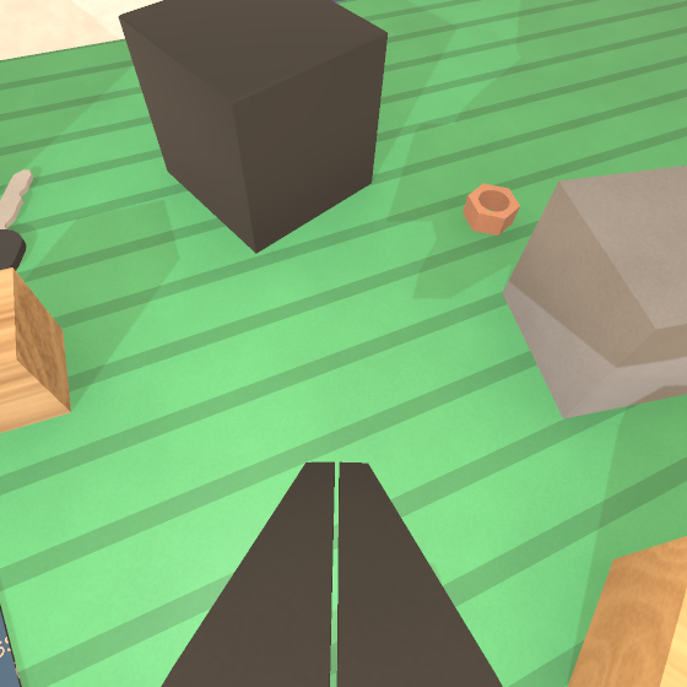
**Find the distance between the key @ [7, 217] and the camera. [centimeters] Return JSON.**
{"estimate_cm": 16.9}

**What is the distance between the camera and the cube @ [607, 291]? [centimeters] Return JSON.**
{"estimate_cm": 11.3}

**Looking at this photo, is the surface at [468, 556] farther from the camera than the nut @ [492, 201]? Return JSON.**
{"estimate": false}

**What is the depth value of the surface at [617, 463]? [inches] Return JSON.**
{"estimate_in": 5.2}

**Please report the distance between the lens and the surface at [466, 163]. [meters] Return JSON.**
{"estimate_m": 0.197}

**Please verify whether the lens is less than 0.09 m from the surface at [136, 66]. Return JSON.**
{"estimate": false}

